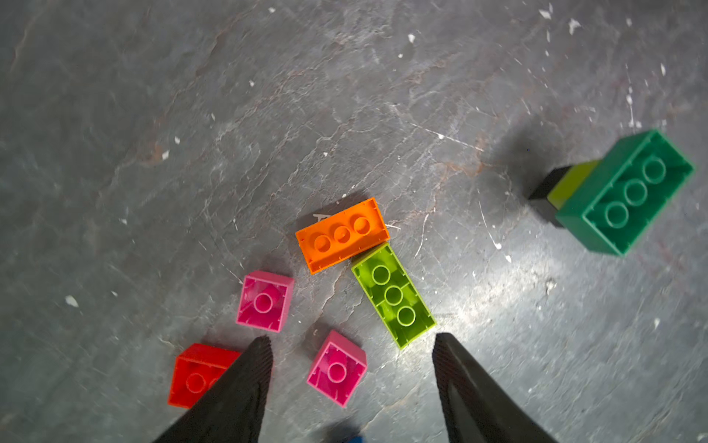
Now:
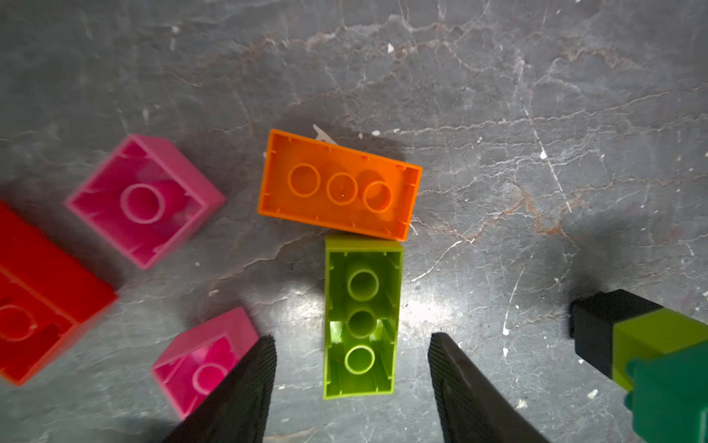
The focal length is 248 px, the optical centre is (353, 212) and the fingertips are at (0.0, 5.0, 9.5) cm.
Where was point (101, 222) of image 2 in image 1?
[252, 322]
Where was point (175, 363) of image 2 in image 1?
[316, 374]
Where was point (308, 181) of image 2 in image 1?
[325, 243]
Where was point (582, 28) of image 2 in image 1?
[413, 65]
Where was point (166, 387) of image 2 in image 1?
[318, 388]
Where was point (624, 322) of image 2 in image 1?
[552, 192]
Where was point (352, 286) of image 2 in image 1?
[375, 279]
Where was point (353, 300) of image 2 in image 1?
[381, 286]
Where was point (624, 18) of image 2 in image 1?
[431, 42]
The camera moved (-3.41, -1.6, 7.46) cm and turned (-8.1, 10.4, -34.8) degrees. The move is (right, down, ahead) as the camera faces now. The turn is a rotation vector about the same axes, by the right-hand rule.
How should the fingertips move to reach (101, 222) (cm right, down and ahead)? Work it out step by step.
In image 1: (252, 322)
Lens distortion: small, but non-square pixels can throw off triangulation
Depth by eye ≈ 8.6 cm
Right of the camera = (x − centre x) × depth ÷ focal length = (101 − 353) × 8.6 ÷ 248 = -8.7 cm
Down from the camera = (y − centre y) × depth ÷ focal length = (222 − 212) × 8.6 ÷ 248 = 0.3 cm
From the fingertips = (right, down, depth) − fingertips = (-8.7, 0.3, 8.6) − (0.0, 5.0, 9.5) = (-8.7, -4.7, -0.9) cm
Between the fingers? no
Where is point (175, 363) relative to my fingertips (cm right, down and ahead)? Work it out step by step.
In image 1: (316, 374)
Lens distortion: small
With the camera's turn undone = (316, 374) rotated by (8.1, -10.4, 34.8) degrees = (197, 278)
Shift in y = 278 − 363 = -85 px
Pixels from centre = 278 − 212 = 66 px
Depth = (focal length × move down − pixels from centre × move ahead) ÷ shift = (248 × (-1.6) − 66 × 7.46) ÷ (-85) = (-396.8 − 492.36) ÷ (-85) = -889.16 ÷ (-85) = 10.5 cm
Right of the camera ≈ -7.5 cm
Down from the camera ≈ 6.0 cm
From the fingertips = (right, down, depth) − fingertips = (-7.5, 6.0, 10.5) − (0.0, 5.0, 9.5) = (-7.5, 1.0, 1.0) cm
Between the fingers? no
